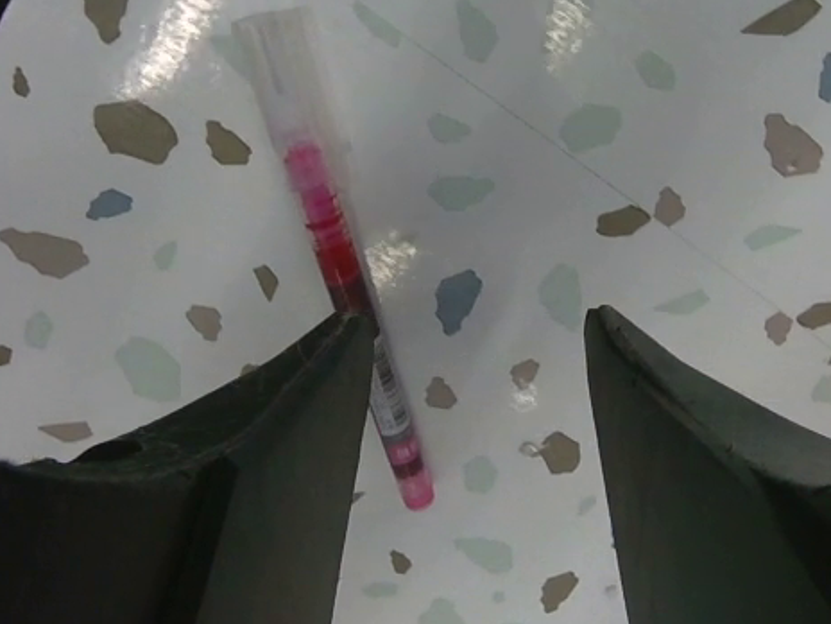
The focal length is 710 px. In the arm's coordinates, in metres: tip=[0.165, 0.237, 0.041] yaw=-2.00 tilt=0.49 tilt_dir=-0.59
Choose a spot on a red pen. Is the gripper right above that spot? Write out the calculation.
Red pen: pixel (278, 38)
Where the gripper would land: (464, 252)
Error right in the picture: about -0.042 m
Error up in the picture: about 0.055 m
Picture right, in the arm's axes = (cos(yaw), sin(yaw)) = (cos(-2.00), sin(-2.00)) = (-0.416, -0.909)
Picture up, in the arm's axes = (-sin(yaw), cos(yaw)) = (0.909, -0.416)
Move = error right * picture right + error up * picture up = -0.042 * (-0.416, -0.909) + 0.055 * (0.909, -0.416) = (0.067, 0.015) m
New position = tip + move = (0.165, 0.237) + (0.067, 0.015) = (0.232, 0.252) m
Distance to move = sqrt(0.067^2 + 0.015^2) = 0.069 m
Lined up (within 0.02 m)? 0.069 >= 0.02, so no
